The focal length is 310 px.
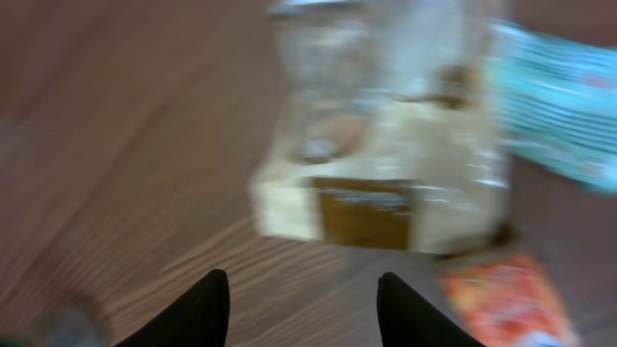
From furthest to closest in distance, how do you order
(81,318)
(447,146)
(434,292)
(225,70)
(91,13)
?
(81,318) > (91,13) > (225,70) > (434,292) > (447,146)

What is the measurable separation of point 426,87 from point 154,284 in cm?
28.1

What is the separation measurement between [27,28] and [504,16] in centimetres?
39.4

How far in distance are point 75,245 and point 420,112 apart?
34.2 cm

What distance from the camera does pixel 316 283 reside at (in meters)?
0.239

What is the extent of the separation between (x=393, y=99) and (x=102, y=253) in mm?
301

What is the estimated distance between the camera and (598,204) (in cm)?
17.9

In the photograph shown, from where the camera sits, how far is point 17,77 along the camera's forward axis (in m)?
0.302

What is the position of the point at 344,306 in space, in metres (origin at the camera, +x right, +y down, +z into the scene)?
(0.029, 0.101, 0.235)

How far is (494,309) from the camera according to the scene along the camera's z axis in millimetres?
180

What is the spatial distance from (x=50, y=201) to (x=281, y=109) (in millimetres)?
266

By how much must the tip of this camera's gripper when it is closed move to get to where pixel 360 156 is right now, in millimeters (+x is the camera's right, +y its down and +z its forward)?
(32, -44, 91)

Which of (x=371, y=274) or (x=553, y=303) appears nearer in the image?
(x=553, y=303)

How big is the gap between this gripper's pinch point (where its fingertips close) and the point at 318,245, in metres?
0.142

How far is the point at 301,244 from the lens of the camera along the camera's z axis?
0.784ft

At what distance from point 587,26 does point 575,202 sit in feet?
0.324

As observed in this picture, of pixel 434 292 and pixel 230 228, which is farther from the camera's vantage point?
pixel 230 228

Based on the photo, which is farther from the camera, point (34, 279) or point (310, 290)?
point (34, 279)

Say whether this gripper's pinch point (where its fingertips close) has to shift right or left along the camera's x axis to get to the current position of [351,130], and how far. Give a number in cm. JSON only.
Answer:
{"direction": "right", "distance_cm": 2.8}

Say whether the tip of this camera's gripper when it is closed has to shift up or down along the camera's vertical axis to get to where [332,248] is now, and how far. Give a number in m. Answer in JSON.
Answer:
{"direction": "down", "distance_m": 0.022}

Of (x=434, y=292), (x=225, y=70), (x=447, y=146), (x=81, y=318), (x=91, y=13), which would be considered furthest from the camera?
(x=81, y=318)

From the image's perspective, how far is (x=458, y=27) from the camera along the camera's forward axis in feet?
0.556

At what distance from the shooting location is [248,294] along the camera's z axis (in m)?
0.259

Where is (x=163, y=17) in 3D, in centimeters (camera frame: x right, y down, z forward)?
(-11.3, -12.3, 24.7)

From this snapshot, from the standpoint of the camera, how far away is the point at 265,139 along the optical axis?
0.774 feet

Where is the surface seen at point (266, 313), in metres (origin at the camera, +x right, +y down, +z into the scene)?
(-0.032, 0.117, 0.257)

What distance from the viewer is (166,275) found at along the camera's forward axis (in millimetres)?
282
